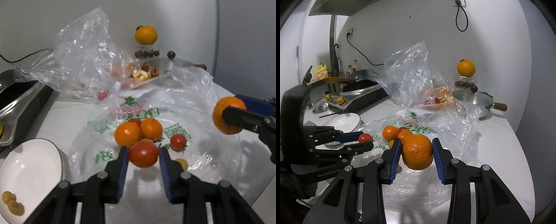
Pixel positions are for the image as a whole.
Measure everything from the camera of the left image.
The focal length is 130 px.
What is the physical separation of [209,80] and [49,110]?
1.477ft

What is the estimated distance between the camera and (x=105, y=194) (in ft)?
0.206

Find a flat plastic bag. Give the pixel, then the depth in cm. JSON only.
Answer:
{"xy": [197, 116], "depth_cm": 25.6}

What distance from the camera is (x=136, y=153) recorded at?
4.36 inches

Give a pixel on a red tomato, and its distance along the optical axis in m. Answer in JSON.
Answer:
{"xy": [143, 154], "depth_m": 0.109}

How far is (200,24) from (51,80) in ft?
2.757

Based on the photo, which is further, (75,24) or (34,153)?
(75,24)

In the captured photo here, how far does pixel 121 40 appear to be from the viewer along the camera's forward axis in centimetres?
57.1

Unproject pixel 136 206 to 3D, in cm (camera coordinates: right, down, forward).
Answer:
(-0.2, 11.7, 13.3)

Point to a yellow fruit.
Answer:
[182,163]

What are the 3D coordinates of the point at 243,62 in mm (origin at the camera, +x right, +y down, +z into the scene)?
(458, -225, 408)

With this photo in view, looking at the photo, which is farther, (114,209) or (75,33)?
(75,33)

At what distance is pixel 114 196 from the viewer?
62mm

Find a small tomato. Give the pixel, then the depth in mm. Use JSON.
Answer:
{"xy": [178, 142], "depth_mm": 196}

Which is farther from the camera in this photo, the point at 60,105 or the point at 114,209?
the point at 60,105

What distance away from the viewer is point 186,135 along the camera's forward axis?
0.234 metres

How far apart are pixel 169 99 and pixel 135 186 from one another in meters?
0.202

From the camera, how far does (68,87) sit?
13.78 inches

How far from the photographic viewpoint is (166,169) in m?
0.087

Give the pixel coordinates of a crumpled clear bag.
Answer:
[84, 50]

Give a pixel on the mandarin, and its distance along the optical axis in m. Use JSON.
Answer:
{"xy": [218, 115], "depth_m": 0.123}

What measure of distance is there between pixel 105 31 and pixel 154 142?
0.336 m

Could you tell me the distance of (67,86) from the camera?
34.9 centimetres
